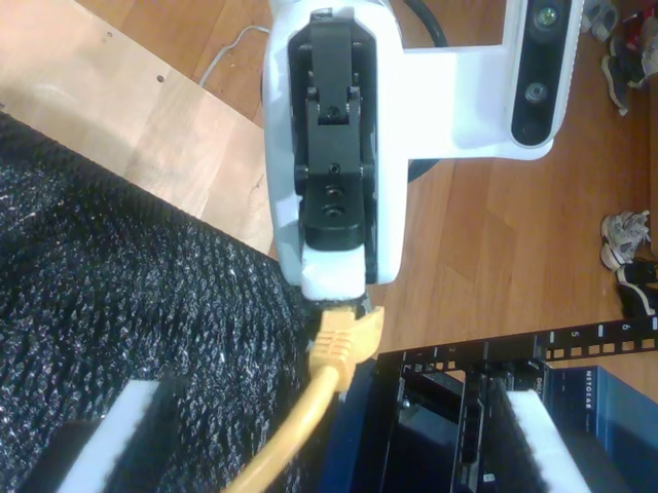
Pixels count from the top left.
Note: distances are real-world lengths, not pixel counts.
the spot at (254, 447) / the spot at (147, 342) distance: 0.13 m
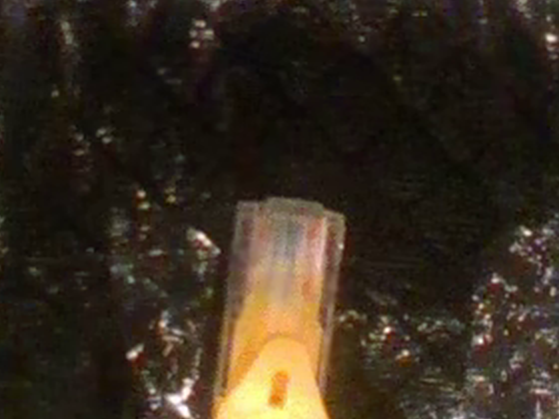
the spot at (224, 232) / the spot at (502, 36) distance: 0.04 m
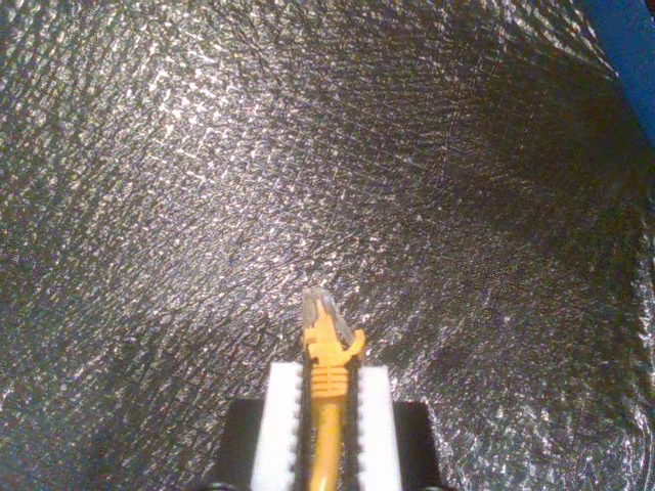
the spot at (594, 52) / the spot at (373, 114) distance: 0.15 m
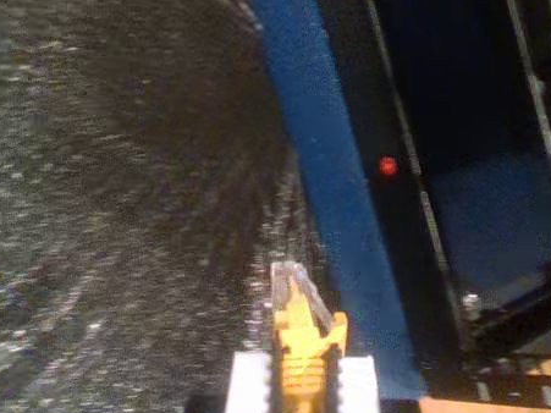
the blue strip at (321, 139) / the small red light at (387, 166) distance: 0.05 m
